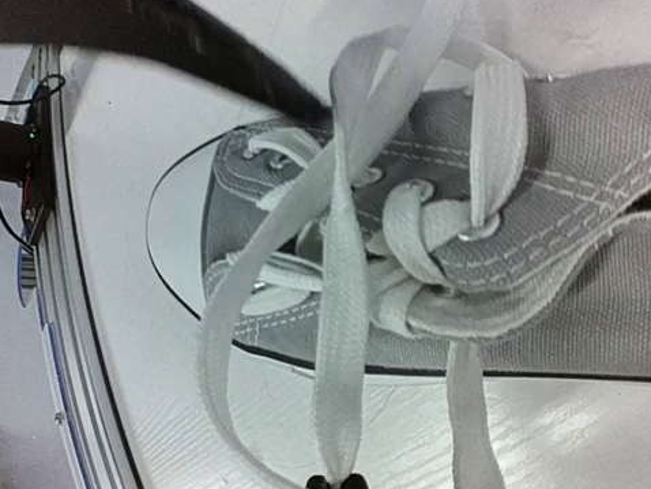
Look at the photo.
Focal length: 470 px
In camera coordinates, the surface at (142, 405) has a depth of 26.3 cm.
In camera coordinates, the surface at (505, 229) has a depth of 8.0 cm.
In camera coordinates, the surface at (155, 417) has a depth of 25.1 cm.
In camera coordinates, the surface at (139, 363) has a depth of 26.7 cm.
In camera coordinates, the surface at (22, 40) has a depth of 7.0 cm.
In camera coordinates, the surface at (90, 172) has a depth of 35.6 cm.
